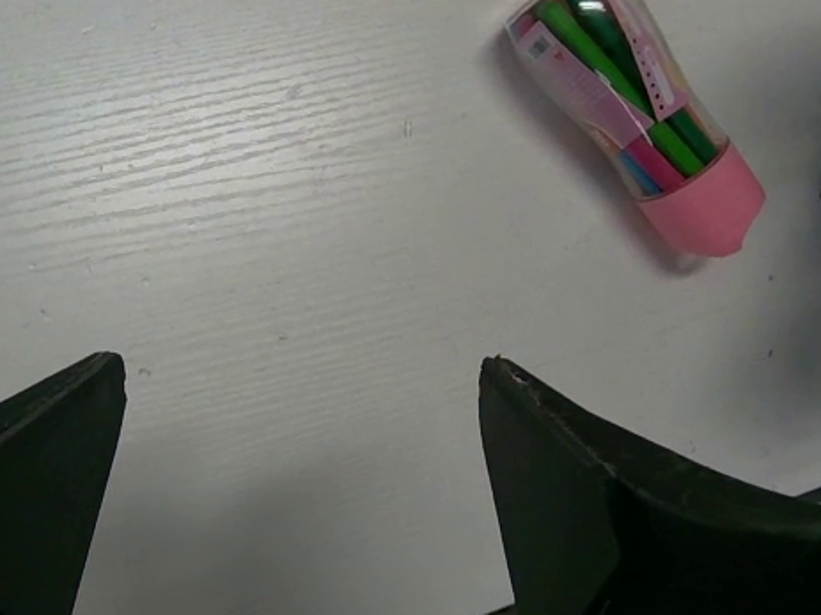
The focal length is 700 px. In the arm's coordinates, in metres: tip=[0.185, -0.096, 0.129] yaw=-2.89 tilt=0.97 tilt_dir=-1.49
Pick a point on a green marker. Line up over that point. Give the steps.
Green marker: pixel (552, 11)
Where the gripper would land: (235, 355)
Gap right in the picture: about 0.112 m
Gap up in the picture: about 0.130 m
Picture right, in the arm's axes = (cos(yaw), sin(yaw)) = (cos(-2.89), sin(-2.89)) = (-0.969, -0.249)
Picture up, in the arm's axes = (-sin(yaw), cos(yaw)) = (0.249, -0.969)
Move = gap right * picture right + gap up * picture up = 0.112 * (-0.969, -0.249) + 0.130 * (0.249, -0.969) = (-0.076, -0.154) m
Goal = tip + move = (0.185, -0.096) + (-0.076, -0.154) = (0.109, -0.250) m
Length of the move = sqrt((-0.076)^2 + (-0.154)^2) = 0.172 m
Lined up before moving (within 0.02 m)? 0.172 >= 0.02, so no
